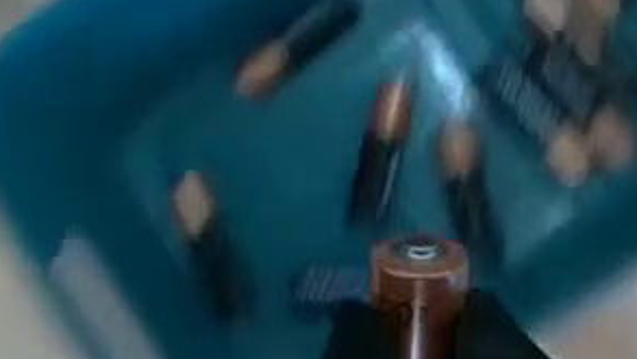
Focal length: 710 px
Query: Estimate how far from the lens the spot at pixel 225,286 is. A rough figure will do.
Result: 23 cm
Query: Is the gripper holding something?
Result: Yes, the gripper is holding a battery.
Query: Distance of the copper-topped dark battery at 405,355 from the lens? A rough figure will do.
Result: 9 cm
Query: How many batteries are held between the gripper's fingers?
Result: Just one.
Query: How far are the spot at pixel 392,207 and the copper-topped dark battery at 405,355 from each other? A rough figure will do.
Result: 16 cm
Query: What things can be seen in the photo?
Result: There are several copper and black batteries, a blue-green bin and the dark fingers of a gripper.
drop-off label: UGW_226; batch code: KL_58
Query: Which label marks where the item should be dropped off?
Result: The drop-off label is UGW_226.
